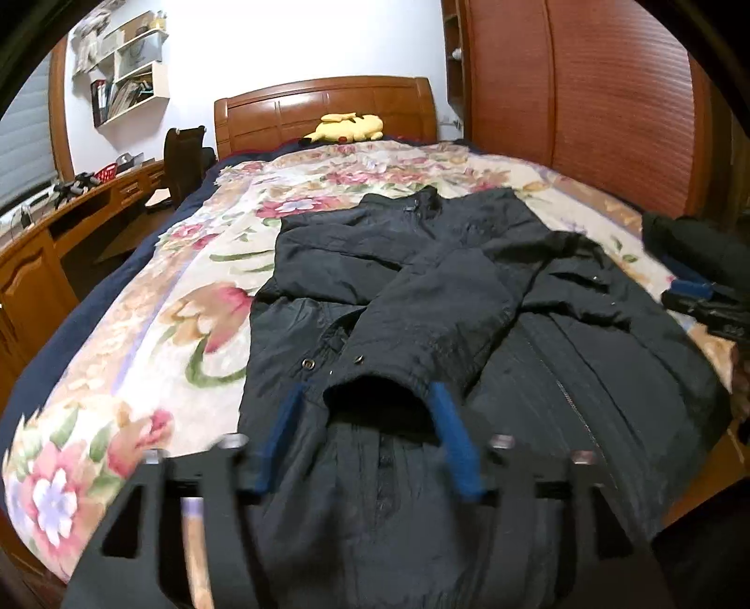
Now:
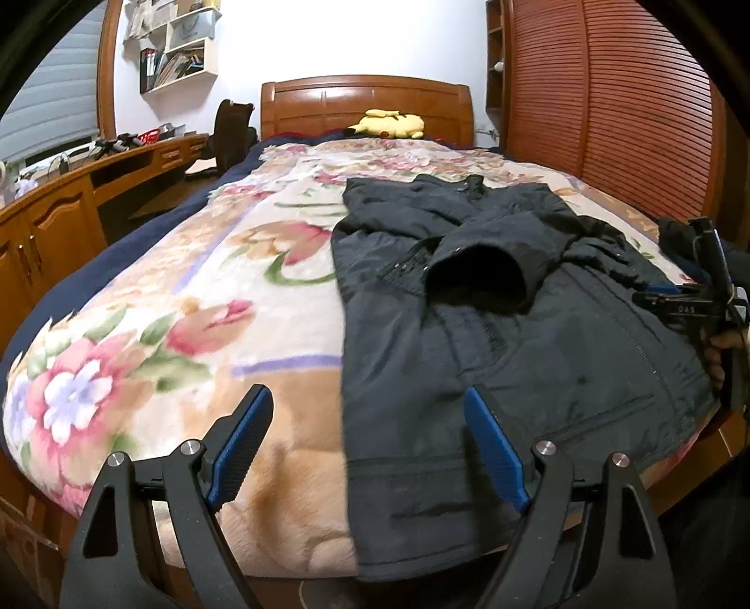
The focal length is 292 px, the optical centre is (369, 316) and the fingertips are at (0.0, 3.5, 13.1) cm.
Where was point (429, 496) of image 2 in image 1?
out of view
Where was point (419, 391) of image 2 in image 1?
[287, 563]
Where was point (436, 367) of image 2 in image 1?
[311, 530]
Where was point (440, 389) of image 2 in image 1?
[310, 561]
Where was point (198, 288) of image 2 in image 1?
[130, 390]
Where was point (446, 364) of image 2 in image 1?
[324, 525]
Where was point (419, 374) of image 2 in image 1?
[291, 543]
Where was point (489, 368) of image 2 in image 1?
[370, 533]
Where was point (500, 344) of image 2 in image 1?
[390, 501]
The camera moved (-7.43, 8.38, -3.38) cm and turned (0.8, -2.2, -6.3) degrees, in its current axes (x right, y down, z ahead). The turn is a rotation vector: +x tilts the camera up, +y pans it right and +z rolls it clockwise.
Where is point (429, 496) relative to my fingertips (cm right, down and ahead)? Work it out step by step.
Same point in image 1: out of view, so can't triangulate
Estimated depth ≈ 9.9 cm
Right of the camera ≈ 2.4 cm
Down from the camera ≈ 7.2 cm
From the fingertips = (right, down, depth) - fingertips = (2.4, 7.2, 9.9) - (0.0, 3.5, 13.1) = (2.4, 3.7, -3.2) cm
Between the fingers? no
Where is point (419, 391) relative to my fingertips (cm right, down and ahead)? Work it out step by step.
Same point in image 1: (287, 563)
Lens distortion: too large to triangulate
Estimated depth ≈ 13.6 cm
Right of the camera = (x - centre x) · depth / focal length = (419 - 369) · 13.6 / 292 = 2.3 cm
Down from the camera = (y - centre y) · depth / focal length = (391 - 316) · 13.6 / 292 = 3.5 cm
From the fingertips = (right, down, depth) - fingertips = (2.3, 3.5, 13.6) - (0.0, 3.5, 13.1) = (2.3, 0.0, 0.5) cm
Between the fingers? maybe
